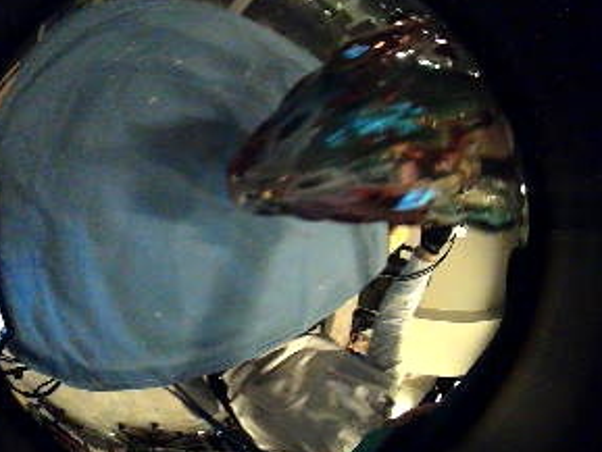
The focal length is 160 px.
Operator: Estimate how far the spot at x=115, y=209 lies from the spot at x=119, y=165 in the physical scene.
A) 9.2 cm
B) 19.4 cm
C) 4.3 cm
D) 2.1 cm
Robot: C) 4.3 cm
Operator: At what distance from the camera does the spot at x=211, y=92 appear?
A) 14.5 cm
B) 7.0 cm
Robot: A) 14.5 cm
Operator: What's the camera-distance offset of the spot at x=253, y=217 beyond the spot at x=128, y=296?
A) 36.4 cm
B) 20.0 cm
C) 11.0 cm
Robot: C) 11.0 cm
Operator: How far into the scene is the spot at x=148, y=105, counting from the camera?
A) 9.3 cm
B) 16.6 cm
Robot: A) 9.3 cm
Operator: what is distance of the spot at x=240, y=209 to the camera
A) 9.9 cm
B) 18.4 cm
Robot: B) 18.4 cm
Operator: The spot at x=119, y=165 — depth?
A) 8.1 cm
B) 3.2 cm
C) 5.1 cm
D) 13.0 cm
Robot: A) 8.1 cm
Operator: Tell me the distance from the camera to the spot at x=115, y=209.
A) 8.2 cm
B) 0.9 cm
C) 3.9 cm
D) 1.8 cm
Robot: A) 8.2 cm
